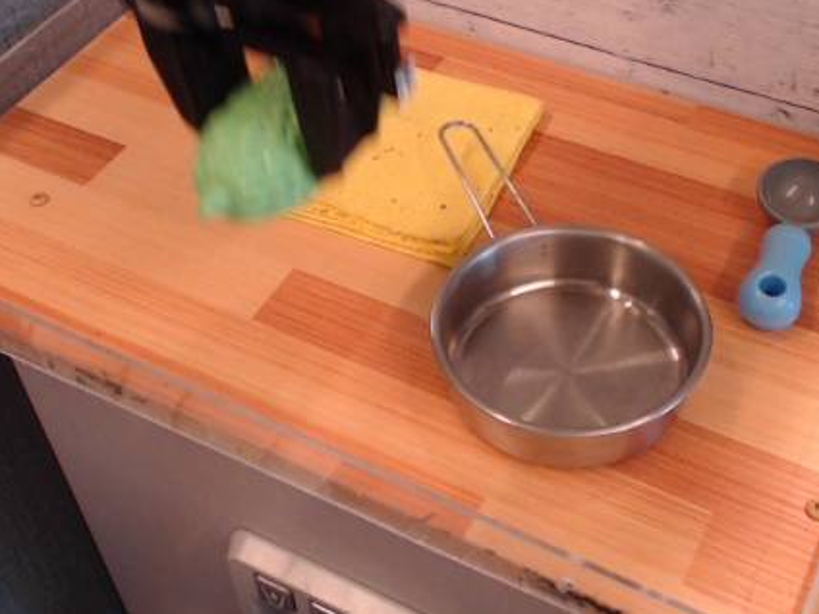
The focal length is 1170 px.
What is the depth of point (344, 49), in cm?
32.4
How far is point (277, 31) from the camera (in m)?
0.34
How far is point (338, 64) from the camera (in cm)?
32.4
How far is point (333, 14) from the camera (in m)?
0.32
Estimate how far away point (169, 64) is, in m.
0.36
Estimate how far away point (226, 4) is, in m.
0.32
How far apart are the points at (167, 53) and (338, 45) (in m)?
0.06
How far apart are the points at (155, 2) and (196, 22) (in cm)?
1.3
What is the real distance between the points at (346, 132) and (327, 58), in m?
0.04
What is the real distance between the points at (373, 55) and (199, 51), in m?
0.06
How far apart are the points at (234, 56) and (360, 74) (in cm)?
6.7
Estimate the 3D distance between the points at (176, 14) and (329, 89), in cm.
5.8
